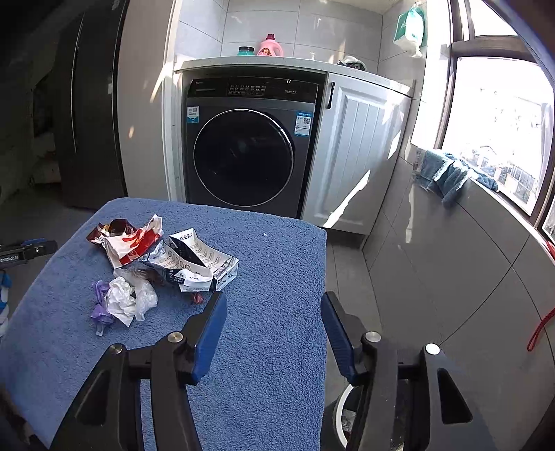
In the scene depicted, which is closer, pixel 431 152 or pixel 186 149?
pixel 431 152

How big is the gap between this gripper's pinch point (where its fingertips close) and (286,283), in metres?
0.208

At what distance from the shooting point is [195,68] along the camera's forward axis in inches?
26.81

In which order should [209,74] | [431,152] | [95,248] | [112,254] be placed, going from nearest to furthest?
[112,254], [95,248], [431,152], [209,74]

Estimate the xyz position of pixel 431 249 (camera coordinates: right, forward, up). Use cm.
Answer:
(51.4, 55.7, -2.7)

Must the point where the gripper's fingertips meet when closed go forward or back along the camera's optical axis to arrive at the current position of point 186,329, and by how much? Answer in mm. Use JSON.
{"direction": "back", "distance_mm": 49}

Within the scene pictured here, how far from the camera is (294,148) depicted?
862 mm

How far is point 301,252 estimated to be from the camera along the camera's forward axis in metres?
0.395

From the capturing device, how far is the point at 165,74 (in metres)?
0.632

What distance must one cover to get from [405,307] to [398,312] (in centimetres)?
4.9

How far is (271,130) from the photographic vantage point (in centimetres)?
80.9

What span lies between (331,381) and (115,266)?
716 mm

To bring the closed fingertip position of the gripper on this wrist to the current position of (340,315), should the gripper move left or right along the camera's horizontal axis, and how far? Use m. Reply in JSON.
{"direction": "right", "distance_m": 0.029}

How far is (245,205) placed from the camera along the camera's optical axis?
1045mm

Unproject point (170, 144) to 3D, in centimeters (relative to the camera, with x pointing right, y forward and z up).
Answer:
(-50.5, 88.5, 47.6)

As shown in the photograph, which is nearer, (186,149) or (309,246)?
(309,246)

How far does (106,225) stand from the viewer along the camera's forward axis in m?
0.368

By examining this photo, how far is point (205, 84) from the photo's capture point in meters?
0.724

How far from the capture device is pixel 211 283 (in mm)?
291

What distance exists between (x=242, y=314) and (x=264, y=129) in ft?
2.546

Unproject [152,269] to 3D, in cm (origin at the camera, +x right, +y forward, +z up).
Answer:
(-18.5, 28.8, -4.3)

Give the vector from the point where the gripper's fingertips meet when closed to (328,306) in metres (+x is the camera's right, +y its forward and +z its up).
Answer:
(0.026, -0.028, 0.004)

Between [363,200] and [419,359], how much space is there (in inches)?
41.38

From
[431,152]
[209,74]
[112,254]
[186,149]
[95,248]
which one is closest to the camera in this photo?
[112,254]

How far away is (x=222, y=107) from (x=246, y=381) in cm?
94.9

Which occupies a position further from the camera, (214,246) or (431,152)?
(431,152)

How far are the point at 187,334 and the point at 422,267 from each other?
755 mm
